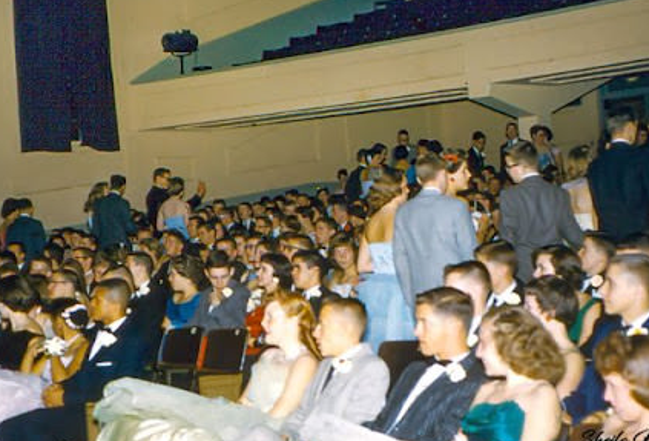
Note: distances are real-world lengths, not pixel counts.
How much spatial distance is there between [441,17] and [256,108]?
251 cm

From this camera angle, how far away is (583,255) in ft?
16.3

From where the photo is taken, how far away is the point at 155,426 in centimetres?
430

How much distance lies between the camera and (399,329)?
533 centimetres

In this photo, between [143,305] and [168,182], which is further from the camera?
[168,182]

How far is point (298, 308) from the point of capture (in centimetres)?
445

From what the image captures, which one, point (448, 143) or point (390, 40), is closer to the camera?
point (390, 40)

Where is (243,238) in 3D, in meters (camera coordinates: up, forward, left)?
(-0.15, 8.08, 0.66)

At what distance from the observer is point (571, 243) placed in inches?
213

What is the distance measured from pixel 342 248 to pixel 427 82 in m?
4.69

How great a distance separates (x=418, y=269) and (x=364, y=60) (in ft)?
22.5

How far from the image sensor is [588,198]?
22.1ft

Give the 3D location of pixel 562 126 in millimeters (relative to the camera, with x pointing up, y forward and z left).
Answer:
(1513, 16322, -3823)

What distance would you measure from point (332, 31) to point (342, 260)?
7.18m

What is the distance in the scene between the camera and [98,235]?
10046mm

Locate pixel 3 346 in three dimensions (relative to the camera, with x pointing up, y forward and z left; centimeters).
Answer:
(-72, 562, 182)

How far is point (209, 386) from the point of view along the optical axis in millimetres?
5071

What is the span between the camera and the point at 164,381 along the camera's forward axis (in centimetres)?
636

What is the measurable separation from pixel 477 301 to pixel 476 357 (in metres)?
0.54

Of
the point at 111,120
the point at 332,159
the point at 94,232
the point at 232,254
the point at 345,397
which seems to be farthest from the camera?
the point at 332,159

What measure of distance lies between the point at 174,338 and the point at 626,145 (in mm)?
2697

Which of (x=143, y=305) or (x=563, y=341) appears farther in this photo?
(x=143, y=305)

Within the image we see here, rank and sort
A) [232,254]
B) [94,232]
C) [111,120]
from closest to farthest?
1. [232,254]
2. [94,232]
3. [111,120]
